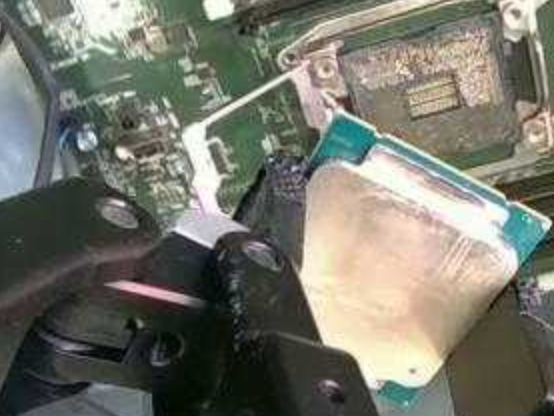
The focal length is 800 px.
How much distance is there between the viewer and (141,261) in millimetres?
103

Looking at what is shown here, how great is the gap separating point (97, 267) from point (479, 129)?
0.769 ft

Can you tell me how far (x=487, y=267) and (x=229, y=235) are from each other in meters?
0.053

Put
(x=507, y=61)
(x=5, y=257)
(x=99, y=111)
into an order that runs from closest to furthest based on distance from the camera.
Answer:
(x=5, y=257), (x=507, y=61), (x=99, y=111)

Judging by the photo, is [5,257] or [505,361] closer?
[5,257]

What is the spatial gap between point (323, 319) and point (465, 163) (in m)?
0.178

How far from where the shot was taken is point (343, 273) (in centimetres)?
14.7

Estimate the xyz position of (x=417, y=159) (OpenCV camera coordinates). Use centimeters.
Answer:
(2.5, -0.8, 13.9)

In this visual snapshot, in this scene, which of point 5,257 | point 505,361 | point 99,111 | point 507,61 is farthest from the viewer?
point 99,111

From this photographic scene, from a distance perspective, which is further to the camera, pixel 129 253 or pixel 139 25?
pixel 139 25

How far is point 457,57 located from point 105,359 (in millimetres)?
221

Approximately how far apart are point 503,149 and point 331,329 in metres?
0.180

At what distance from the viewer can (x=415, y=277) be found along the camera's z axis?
14.6cm

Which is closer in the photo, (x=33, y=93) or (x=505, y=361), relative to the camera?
(x=505, y=361)

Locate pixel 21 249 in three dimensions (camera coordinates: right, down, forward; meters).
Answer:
(-0.028, 0.005, 0.091)

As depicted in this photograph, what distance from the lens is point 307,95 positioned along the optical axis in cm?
30.0

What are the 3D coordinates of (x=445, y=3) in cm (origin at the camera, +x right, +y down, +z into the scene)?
(5.9, -7.2, 28.6)

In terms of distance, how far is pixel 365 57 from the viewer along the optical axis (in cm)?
29.6

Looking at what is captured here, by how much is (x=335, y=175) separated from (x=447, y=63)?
171 millimetres

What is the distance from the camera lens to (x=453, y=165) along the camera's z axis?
31.3cm

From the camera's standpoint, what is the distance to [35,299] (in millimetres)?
87

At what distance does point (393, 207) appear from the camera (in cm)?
14.0

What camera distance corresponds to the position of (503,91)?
0.297 m
